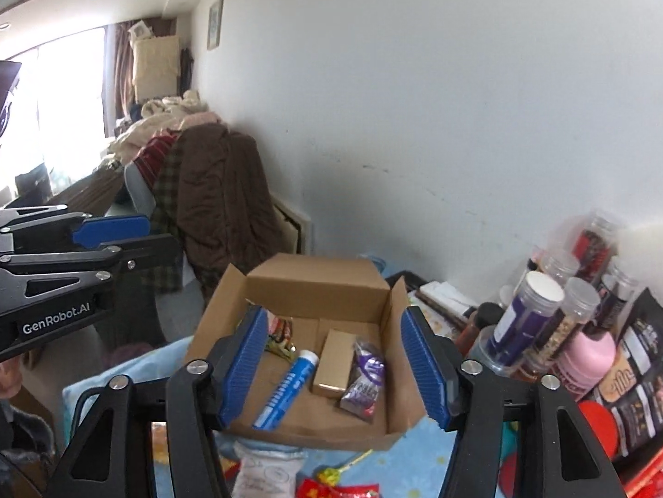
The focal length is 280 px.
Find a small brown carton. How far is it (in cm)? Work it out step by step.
Position in the image: (334, 363)
Edge pixels: (319, 360), (352, 368)
Apparent span = √((352 − 319)² + (368 − 360)²) = 34 px
Real span ≈ 4.6 cm
Distance from the camera = focal length × real span ÷ apparent span = 280 × 4.6 ÷ 34 = 37.9 cm
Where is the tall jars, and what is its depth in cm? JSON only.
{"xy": [530, 317], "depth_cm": 25.7}
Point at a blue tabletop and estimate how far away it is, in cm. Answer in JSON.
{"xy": [415, 470], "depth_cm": 26.2}
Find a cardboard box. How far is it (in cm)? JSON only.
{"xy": [315, 285], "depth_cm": 44.1}
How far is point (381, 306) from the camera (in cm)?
45.8
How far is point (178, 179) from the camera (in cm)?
71.9
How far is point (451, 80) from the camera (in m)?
0.464
